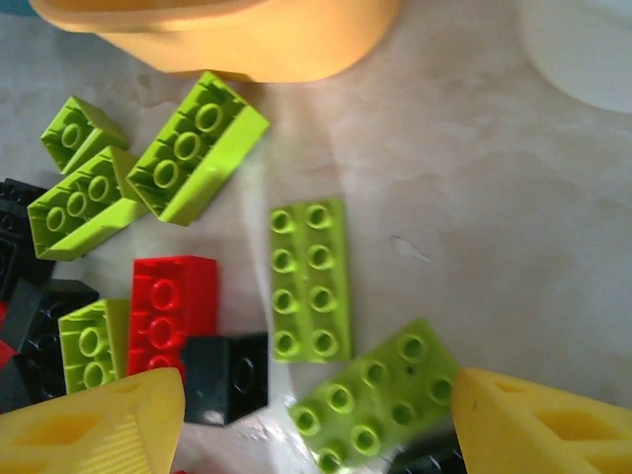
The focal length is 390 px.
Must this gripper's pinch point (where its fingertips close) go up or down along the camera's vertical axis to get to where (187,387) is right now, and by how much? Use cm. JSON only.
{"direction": "down", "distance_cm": 1.9}

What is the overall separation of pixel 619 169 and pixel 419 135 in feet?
0.225

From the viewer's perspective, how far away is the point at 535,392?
0.076 meters

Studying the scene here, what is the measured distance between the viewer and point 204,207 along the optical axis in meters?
0.190

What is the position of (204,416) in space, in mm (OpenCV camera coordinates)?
(-40, 63, 138)

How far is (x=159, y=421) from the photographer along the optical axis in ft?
0.264

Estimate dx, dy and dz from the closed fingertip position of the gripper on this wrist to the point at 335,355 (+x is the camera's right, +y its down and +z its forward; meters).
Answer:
(0.007, 0.007, 0.053)

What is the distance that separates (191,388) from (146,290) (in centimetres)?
5.1

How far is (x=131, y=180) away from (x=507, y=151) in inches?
6.31

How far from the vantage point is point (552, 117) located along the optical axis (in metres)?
0.138

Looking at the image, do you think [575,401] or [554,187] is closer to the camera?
[575,401]

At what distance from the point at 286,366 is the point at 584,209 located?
12.5 centimetres

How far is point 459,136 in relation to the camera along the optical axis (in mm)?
149

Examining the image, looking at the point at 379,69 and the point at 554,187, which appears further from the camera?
the point at 379,69

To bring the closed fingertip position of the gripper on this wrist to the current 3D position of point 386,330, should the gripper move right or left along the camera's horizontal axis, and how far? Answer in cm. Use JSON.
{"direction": "right", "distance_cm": 2.6}

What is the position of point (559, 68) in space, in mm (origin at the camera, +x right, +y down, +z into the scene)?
(86, -61, 136)

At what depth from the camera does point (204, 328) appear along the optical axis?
16.9 cm

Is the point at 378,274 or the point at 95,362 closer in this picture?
the point at 378,274

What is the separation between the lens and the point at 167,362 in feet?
0.522

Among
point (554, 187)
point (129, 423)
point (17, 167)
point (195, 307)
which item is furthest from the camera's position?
point (17, 167)

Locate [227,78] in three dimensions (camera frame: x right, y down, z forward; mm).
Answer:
(-41, -75, 179)

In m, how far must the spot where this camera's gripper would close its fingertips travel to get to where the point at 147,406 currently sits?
0.038

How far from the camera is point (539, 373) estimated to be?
5.07 inches

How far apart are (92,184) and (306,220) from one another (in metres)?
0.116

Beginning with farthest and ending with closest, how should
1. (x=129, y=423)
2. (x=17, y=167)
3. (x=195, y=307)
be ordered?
1. (x=17, y=167)
2. (x=195, y=307)
3. (x=129, y=423)

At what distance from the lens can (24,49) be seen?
0.880 feet

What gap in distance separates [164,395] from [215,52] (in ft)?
0.411
